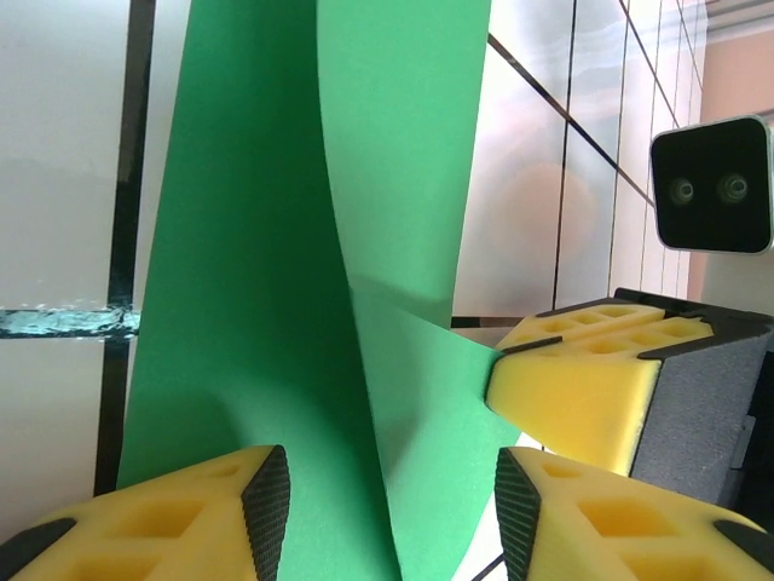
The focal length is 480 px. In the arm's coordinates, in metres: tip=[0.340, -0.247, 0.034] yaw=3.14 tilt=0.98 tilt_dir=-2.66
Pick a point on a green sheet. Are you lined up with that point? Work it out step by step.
Green sheet: pixel (250, 345)
Going straight down, the gripper lands at: (305, 440)
Gap right in the picture ~ -0.015 m
Gap up in the picture ~ 0.023 m
Picture right, in the arm's axes = (cos(yaw), sin(yaw)) = (cos(3.14), sin(3.14)) = (-1.000, 0.002)
Picture up, in the arm's axes = (-sin(yaw), cos(yaw)) = (-0.002, -1.000)
Move = gap right * picture right + gap up * picture up = -0.015 * (-1.000, 0.002) + 0.023 * (-0.002, -1.000) = (0.015, -0.023) m
New position = tip + move = (0.340, -0.247) + (0.015, -0.023) = (0.355, -0.270) m
Length of the move = sqrt(0.015**2 + (-0.023)**2) = 0.027 m
Lined up (within 0.02 m)? 0.027 >= 0.02, so no
